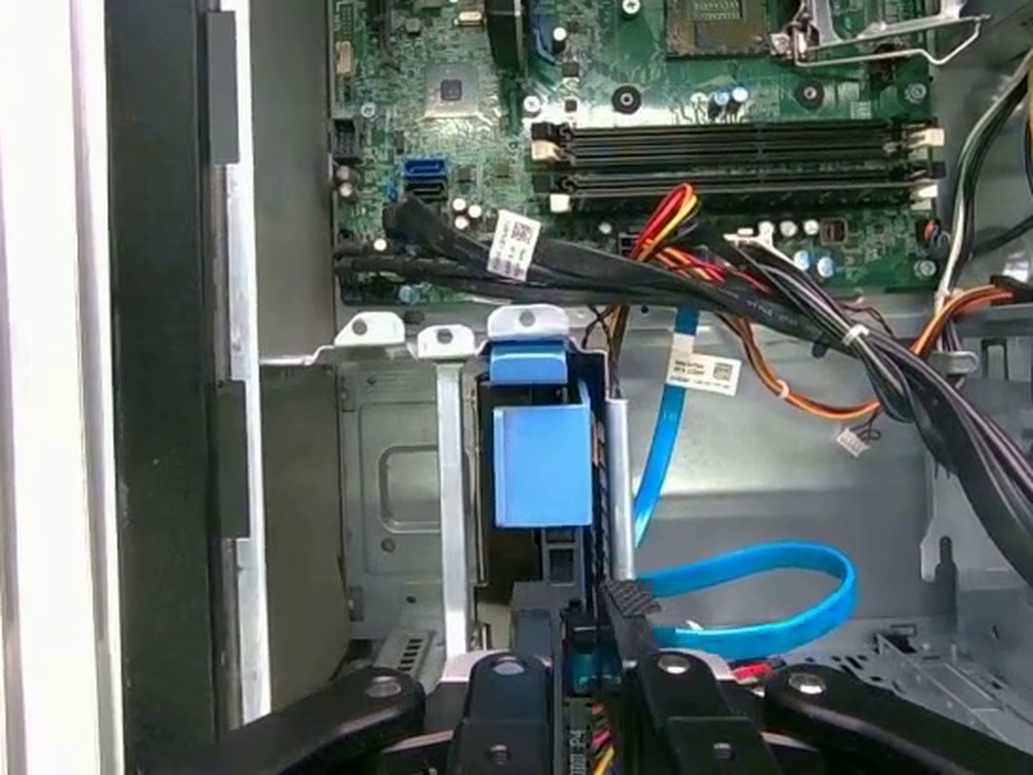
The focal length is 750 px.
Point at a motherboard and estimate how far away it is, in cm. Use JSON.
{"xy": [562, 48], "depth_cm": 30.3}
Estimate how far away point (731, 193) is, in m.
0.275
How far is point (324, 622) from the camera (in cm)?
26.9
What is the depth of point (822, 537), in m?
0.317
